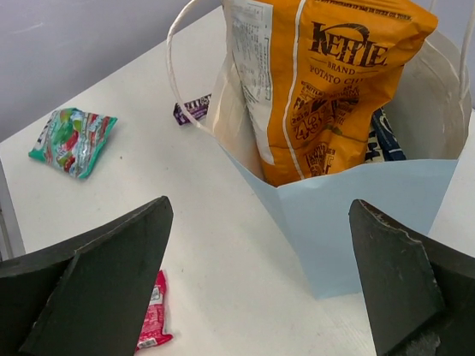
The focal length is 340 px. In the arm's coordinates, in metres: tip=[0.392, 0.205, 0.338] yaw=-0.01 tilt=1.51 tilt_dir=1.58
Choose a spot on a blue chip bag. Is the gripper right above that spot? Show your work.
Blue chip bag: pixel (383, 137)
Going straight down, the gripper lands at: (315, 332)
Gap right in the picture ≈ 0.087 m
Gap up in the picture ≈ 0.134 m
Picture right, in the arm's axes = (cos(yaw), sin(yaw)) = (cos(-0.01), sin(-0.01)) = (1.000, -0.010)
Picture up, in the arm's axes = (-sin(yaw), cos(yaw)) = (0.010, 1.000)
Move = gap right × picture right + gap up × picture up = 0.087 × (1.000, -0.010) + 0.134 × (0.010, 1.000) = (0.088, 0.133) m
Target = tip + move = (0.392, 0.205) + (0.088, 0.133) = (0.480, 0.338) m
Length of the move = √(0.088² + 0.133²) = 0.159 m
Lined up (within 0.02 m)? 0.159 ≥ 0.02, so no
